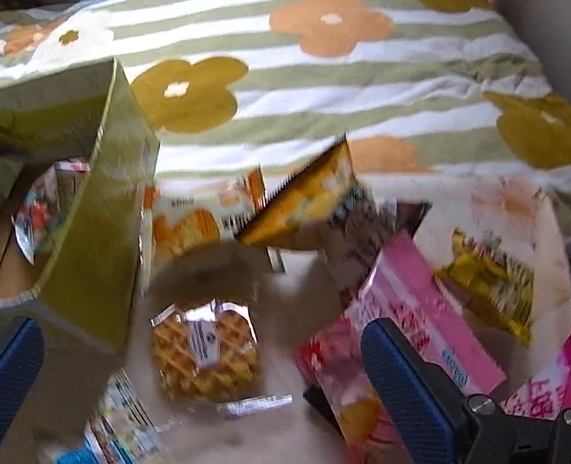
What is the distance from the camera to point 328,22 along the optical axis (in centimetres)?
75.5

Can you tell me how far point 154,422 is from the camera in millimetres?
251

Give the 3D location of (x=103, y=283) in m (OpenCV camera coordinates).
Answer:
(-0.123, 0.037, 0.244)

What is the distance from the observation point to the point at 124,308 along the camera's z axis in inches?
10.86

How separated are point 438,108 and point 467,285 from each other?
1.485 ft

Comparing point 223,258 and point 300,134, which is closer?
point 223,258

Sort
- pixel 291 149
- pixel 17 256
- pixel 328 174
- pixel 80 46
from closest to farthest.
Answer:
pixel 328 174 → pixel 17 256 → pixel 291 149 → pixel 80 46

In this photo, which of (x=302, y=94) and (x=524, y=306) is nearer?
(x=524, y=306)

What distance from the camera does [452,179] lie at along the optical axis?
341 millimetres

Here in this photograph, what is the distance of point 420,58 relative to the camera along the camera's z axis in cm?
68.4

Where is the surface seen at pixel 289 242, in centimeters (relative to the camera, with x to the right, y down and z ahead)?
(0.3, 0.7, 26.0)

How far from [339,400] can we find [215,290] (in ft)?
0.427

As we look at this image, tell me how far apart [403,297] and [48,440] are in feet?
0.945

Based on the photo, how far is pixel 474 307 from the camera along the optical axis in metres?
0.224

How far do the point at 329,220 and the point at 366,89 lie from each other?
0.500 m

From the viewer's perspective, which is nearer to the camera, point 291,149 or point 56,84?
point 56,84

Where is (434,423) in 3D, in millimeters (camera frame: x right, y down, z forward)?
(35, 41, 74)

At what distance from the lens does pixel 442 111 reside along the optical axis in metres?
0.571

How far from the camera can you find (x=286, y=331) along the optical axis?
28.3cm

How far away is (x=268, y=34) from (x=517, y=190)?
623 mm

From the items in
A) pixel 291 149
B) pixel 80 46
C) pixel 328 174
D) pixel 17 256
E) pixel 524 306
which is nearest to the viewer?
pixel 524 306

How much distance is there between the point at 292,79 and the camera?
0.681 m

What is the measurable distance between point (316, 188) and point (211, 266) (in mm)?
98
